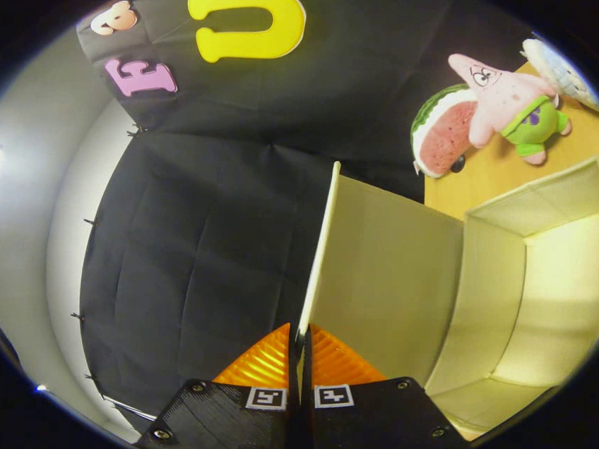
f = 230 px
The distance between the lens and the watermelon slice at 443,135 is 0.37 m.
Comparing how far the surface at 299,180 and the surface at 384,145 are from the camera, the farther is the surface at 299,180.
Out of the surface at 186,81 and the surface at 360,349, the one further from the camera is the surface at 186,81.
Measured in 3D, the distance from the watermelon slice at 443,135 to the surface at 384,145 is 0.34 m.
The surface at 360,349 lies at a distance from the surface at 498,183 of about 0.43 m.
